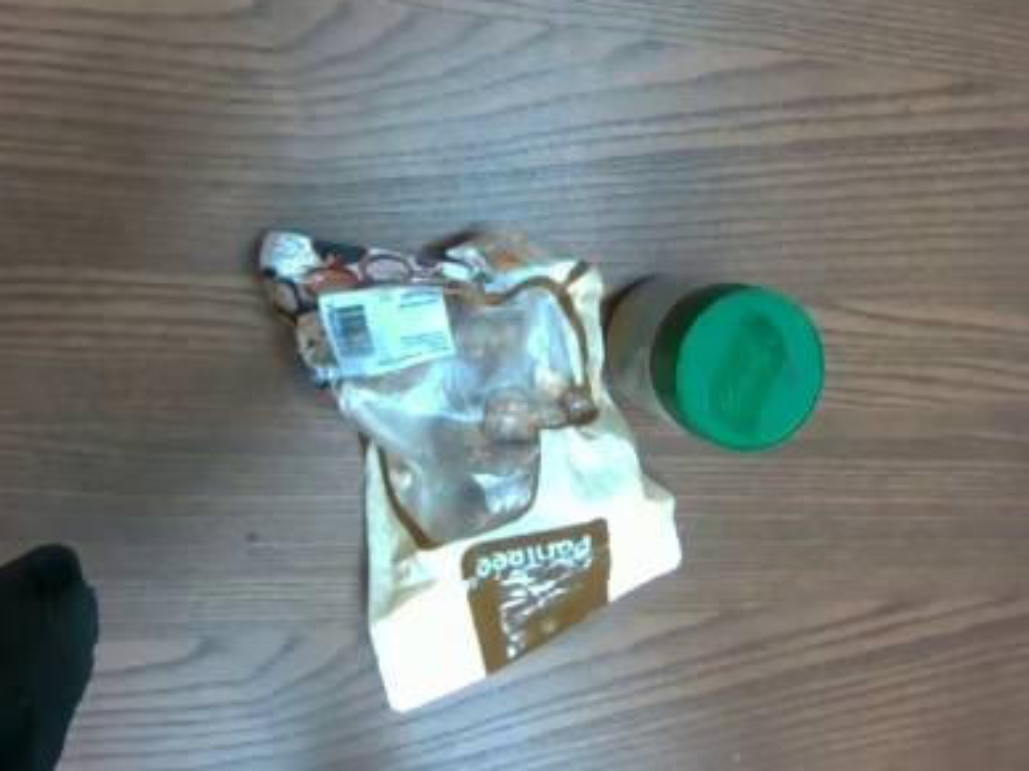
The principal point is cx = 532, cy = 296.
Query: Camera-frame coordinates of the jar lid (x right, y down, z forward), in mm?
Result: (81, 22, 342)
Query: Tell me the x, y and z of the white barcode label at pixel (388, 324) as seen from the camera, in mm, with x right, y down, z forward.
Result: (-57, 11, 346)
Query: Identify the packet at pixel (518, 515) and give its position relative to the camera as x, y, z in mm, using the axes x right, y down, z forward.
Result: (-6, 94, 370)
